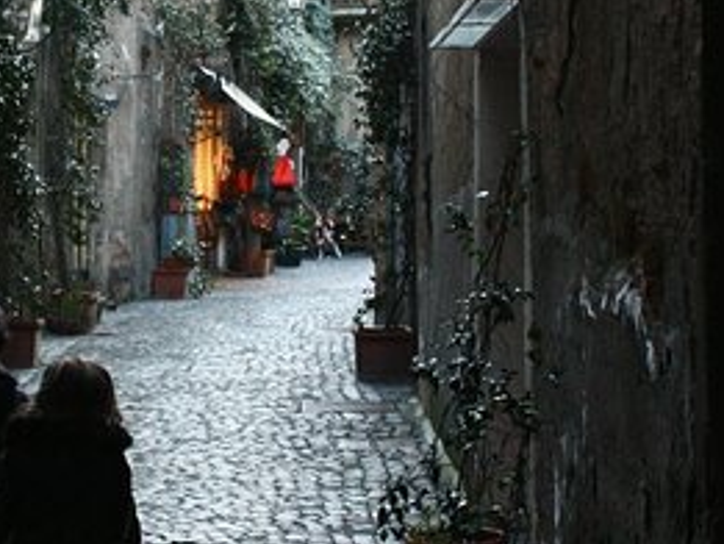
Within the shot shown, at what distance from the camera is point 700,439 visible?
12.7ft

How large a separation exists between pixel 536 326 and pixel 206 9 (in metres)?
20.1

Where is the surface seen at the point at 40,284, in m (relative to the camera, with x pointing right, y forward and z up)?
(-2.68, 15.52, -0.11)

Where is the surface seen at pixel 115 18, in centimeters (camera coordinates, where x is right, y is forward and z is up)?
(-266, 2014, 274)

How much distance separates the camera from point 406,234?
46.1ft

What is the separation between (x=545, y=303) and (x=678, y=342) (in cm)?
213

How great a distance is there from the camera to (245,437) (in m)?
10.6

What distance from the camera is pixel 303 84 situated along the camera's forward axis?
2915cm

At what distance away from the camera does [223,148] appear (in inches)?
1148

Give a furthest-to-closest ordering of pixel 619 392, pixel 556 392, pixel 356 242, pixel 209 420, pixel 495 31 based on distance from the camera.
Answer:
pixel 356 242
pixel 209 420
pixel 495 31
pixel 556 392
pixel 619 392

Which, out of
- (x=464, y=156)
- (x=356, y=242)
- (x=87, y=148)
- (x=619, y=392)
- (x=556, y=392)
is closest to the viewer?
(x=619, y=392)

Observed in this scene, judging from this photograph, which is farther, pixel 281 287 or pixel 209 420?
pixel 281 287

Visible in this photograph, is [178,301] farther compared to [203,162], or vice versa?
[203,162]

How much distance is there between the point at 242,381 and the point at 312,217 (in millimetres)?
18556

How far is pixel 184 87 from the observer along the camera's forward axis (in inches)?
1007

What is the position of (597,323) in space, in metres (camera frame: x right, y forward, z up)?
(0.63, 5.15, -0.14)

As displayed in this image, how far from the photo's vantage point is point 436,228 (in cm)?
1092

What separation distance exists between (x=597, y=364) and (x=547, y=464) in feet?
3.68

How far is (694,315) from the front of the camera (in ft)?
12.9

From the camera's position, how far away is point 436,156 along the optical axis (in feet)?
36.1

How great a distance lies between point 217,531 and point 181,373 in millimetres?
5817

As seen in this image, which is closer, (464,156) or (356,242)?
(464,156)

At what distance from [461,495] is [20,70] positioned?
22.4ft
